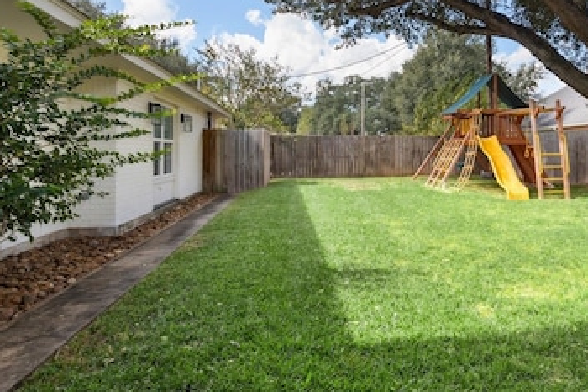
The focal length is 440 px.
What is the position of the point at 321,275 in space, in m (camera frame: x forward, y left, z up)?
(4.10, -0.29, -0.68)

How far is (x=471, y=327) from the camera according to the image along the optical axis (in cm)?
280

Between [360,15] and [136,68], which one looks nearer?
[136,68]

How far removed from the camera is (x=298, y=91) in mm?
23052

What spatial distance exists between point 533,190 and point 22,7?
417 inches

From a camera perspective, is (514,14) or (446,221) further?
(514,14)

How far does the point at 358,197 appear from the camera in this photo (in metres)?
9.75

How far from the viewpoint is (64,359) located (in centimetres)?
280

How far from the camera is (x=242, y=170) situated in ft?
40.1

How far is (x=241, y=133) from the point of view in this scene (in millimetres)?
12029

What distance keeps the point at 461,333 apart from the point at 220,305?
171cm

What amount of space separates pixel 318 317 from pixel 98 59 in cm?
416

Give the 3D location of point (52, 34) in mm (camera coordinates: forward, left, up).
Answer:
(3590, 1762, 1238)

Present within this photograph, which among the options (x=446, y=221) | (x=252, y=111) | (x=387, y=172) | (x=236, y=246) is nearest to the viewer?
(x=236, y=246)

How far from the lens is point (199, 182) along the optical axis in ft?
38.8

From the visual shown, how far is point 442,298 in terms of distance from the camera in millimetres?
3342

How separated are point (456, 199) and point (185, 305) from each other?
710 centimetres

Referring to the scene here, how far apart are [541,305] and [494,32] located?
11.4 m

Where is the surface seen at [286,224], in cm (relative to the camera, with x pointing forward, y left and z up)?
(665, 4, -38)

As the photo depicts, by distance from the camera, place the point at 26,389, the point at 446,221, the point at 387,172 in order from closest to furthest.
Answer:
the point at 26,389 → the point at 446,221 → the point at 387,172

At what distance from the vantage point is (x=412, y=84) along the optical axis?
34298 millimetres

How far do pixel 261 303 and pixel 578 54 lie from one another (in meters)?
15.9

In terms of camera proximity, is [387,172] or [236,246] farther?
[387,172]
